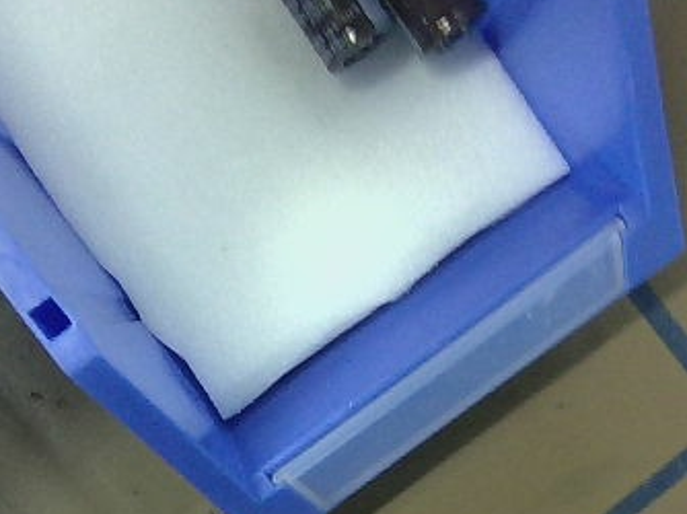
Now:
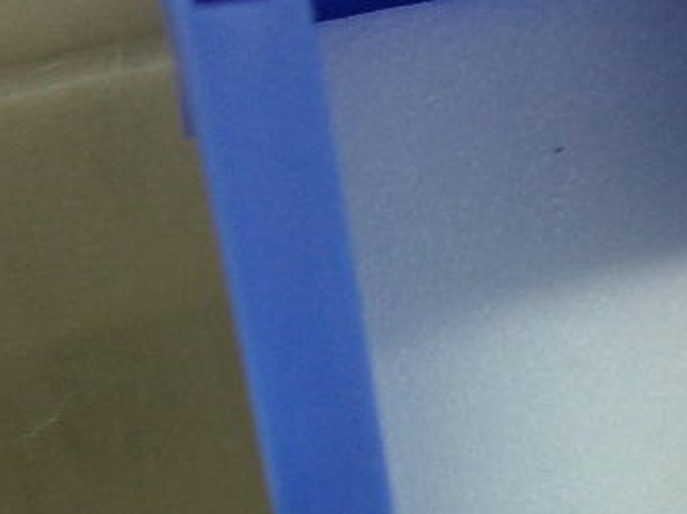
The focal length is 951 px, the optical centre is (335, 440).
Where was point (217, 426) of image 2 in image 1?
out of view
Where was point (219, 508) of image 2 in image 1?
out of view
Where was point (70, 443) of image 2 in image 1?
out of view
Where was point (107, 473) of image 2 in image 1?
out of view
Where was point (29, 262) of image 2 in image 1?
out of view
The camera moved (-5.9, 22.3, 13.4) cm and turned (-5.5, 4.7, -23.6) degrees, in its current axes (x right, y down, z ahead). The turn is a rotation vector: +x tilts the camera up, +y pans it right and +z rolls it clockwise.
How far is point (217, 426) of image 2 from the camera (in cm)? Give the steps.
Match in image 1: out of view, so can't triangulate
Depth by eye: about 33.9 cm
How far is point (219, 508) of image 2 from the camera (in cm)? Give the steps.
Match in image 1: out of view, so can't triangulate
Depth by eye: about 34.6 cm
